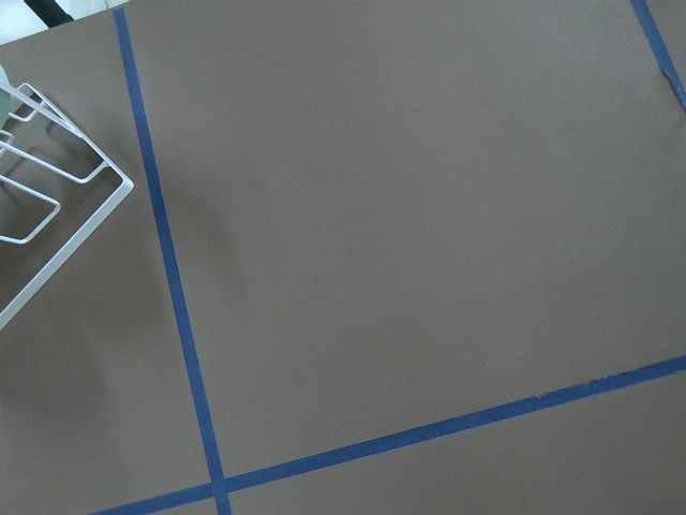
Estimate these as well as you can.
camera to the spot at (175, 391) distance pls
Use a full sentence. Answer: The range from the camera to the spot at (175, 391) is 37.0 cm.
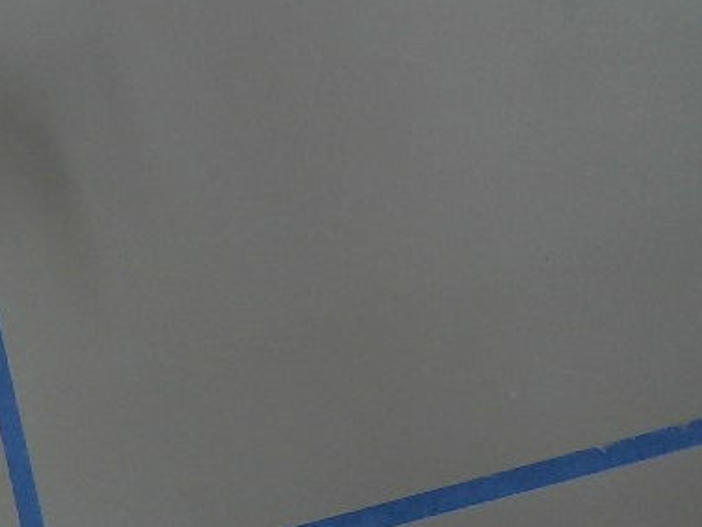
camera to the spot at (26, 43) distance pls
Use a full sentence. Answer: The range from the camera to the spot at (26, 43) is 37.8 cm.
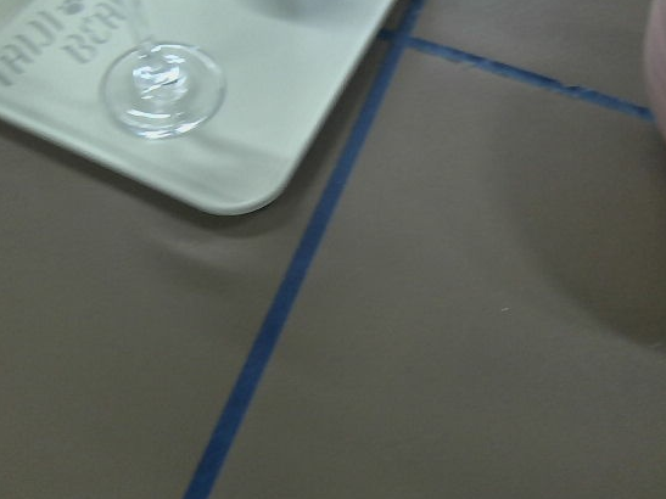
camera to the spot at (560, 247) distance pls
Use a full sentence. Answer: The range from the camera to the spot at (560, 247) is 29.2 cm.
